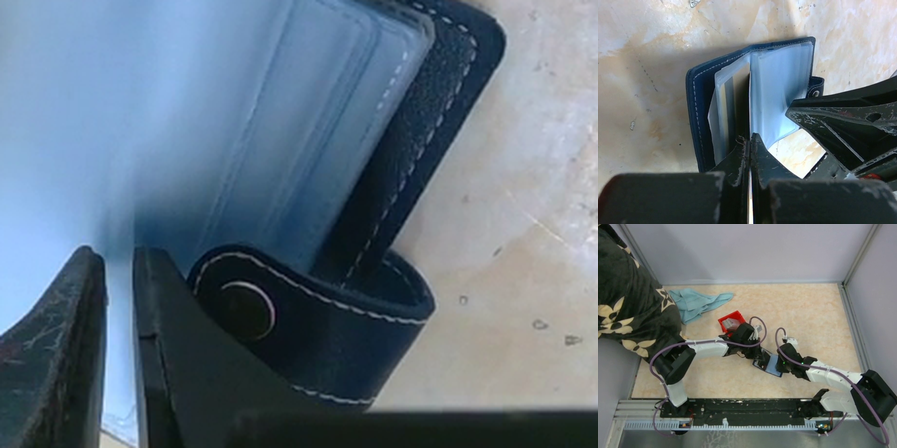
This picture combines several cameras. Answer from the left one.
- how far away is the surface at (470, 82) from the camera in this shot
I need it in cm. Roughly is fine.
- It's about 14 centimeters away.
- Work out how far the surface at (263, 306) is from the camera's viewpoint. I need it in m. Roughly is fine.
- Estimated at 0.13 meters.
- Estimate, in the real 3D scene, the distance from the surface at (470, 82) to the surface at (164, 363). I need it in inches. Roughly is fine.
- 3 inches
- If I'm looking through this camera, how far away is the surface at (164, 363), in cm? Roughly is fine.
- It's about 9 centimeters away.
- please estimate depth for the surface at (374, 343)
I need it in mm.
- Approximately 135 millimeters.
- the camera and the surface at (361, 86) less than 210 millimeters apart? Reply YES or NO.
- YES
